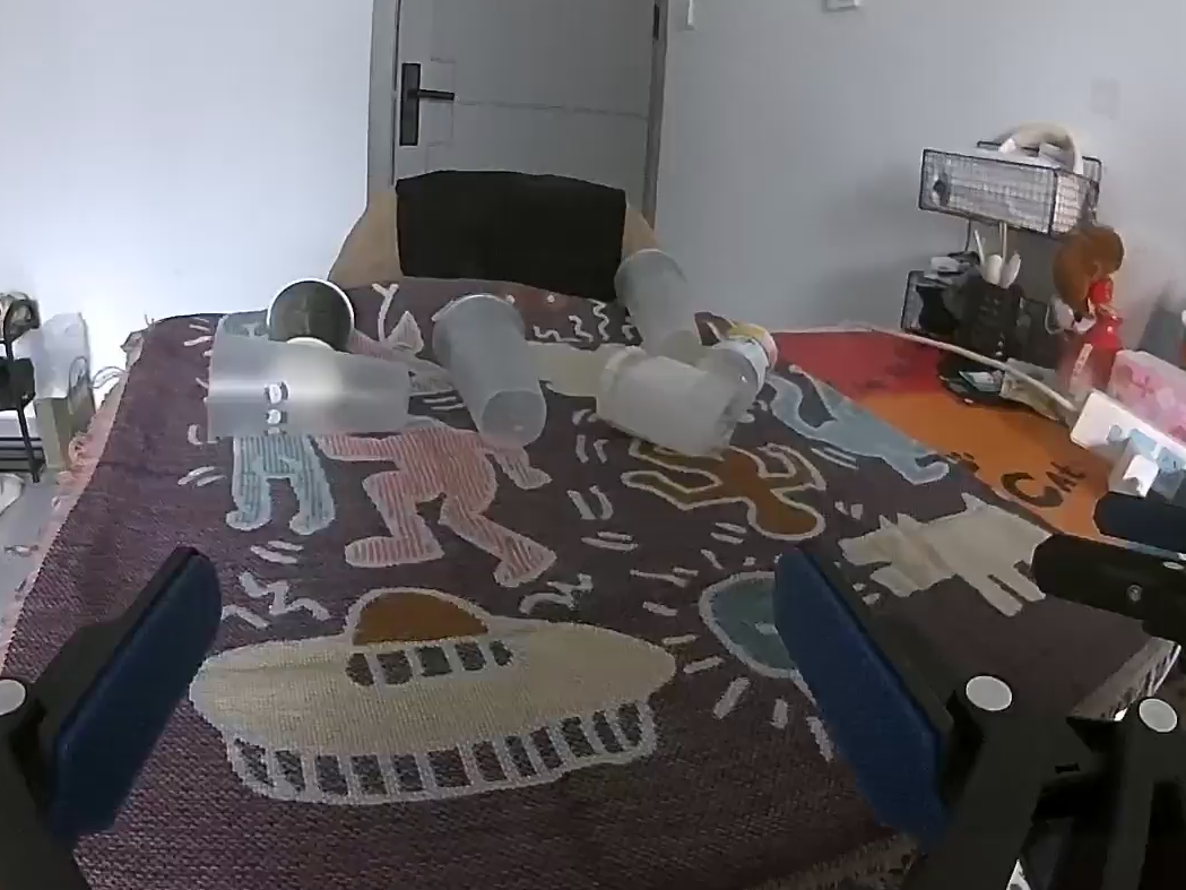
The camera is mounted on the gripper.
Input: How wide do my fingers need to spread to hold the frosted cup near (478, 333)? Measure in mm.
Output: 68 mm.
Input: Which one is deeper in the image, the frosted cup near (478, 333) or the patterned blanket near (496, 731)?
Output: The frosted cup.
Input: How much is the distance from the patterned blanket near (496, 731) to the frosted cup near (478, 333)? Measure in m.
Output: 0.374 m.
